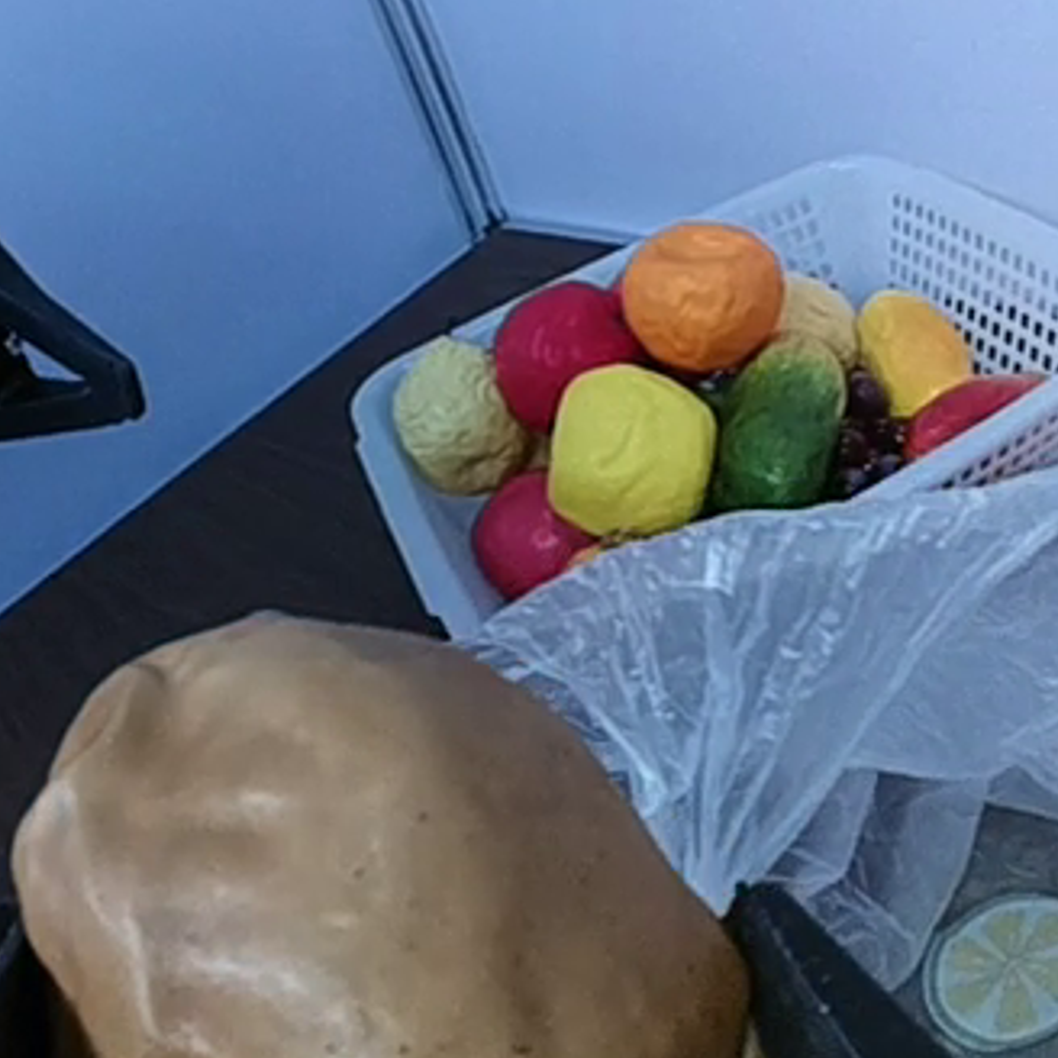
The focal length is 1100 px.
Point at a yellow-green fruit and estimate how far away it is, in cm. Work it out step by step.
Pixel: (630, 475)
Edges: (552, 443), (712, 460)
Apparent size = sqrt((712 - 552)**2 + (460 - 443)**2) = 161 px
True size ~ 6.7 cm
Distance = focal length * true size / apparent size = 1100 * 6.7 / 161 = 45.8 cm
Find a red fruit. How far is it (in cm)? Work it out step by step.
Pixel: (566, 330)
Edges: (502, 389), (618, 302)
Apparent size = sqrt((618 - 502)**2 + (389 - 302)**2) = 145 px
True size ~ 6.9 cm
Distance = focal length * true size / apparent size = 1100 * 6.9 / 145 = 52.3 cm
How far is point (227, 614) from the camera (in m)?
0.65
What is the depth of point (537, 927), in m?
0.07
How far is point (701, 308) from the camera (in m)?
0.46
